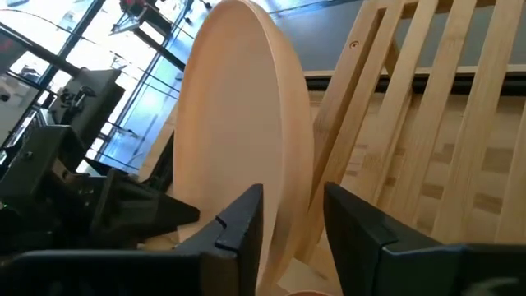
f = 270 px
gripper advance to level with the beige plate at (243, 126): 10.3 centimetres
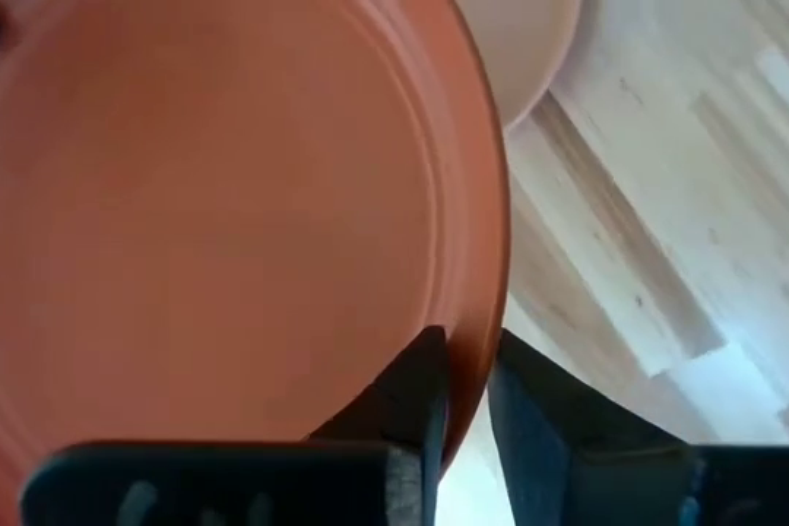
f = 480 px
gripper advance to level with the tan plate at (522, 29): 19.0 centimetres
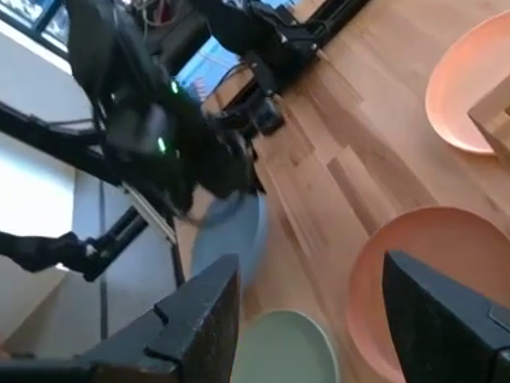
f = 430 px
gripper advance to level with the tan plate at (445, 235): 31.2 centimetres
